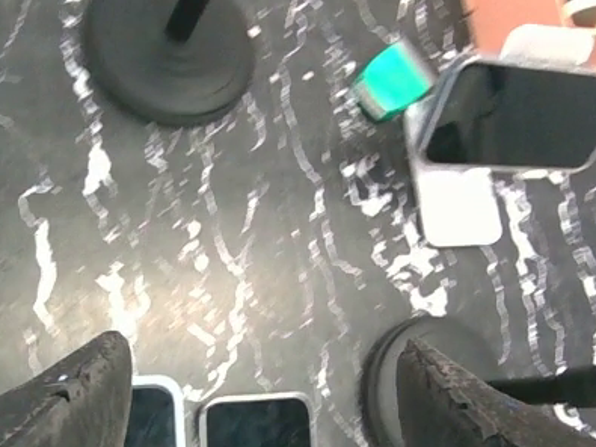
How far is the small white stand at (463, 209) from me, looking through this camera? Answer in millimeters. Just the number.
494

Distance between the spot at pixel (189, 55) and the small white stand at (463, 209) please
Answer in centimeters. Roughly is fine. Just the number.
23

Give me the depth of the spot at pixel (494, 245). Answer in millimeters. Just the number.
507

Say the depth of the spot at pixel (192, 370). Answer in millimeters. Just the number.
385

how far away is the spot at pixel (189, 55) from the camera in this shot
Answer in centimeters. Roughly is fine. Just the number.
42

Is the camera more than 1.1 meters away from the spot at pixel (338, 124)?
no

